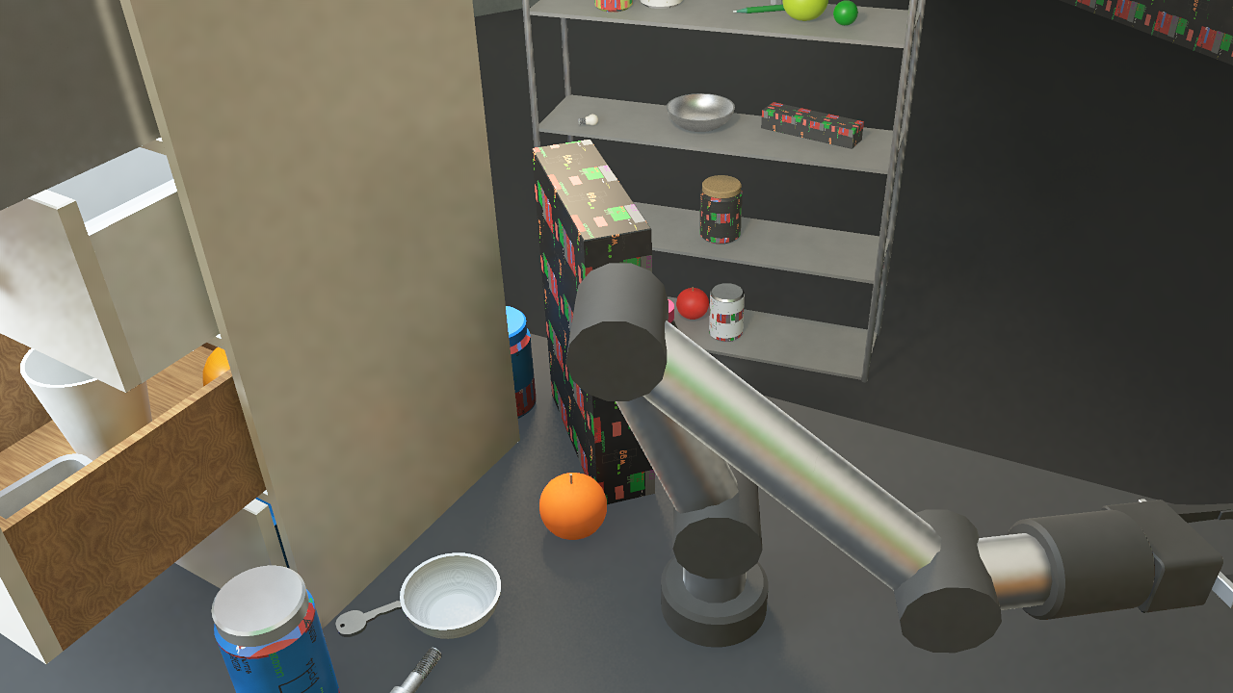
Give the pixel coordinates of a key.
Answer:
(360, 620)

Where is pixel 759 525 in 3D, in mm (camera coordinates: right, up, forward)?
(107, -134, 808)

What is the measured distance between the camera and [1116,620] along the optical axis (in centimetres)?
86.7

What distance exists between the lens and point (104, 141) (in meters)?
0.606

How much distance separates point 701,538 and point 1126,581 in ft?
0.962

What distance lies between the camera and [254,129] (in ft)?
2.214

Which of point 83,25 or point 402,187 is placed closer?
point 83,25

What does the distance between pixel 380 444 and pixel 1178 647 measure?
0.654m

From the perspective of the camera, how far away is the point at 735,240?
7.358 ft

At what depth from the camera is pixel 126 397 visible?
0.807 meters

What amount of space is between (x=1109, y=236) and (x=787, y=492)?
7.518ft

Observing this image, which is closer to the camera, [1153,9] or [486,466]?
[486,466]

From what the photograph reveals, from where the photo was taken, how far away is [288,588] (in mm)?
744

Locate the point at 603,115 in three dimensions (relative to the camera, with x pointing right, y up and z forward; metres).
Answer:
(-0.027, 0.472, 2.200)

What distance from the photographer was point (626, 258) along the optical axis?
0.847 metres

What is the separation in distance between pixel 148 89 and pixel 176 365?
1.231 feet

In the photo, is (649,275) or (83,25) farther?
(649,275)

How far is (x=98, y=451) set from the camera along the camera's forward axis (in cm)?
82.2

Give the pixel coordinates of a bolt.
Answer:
(419,672)
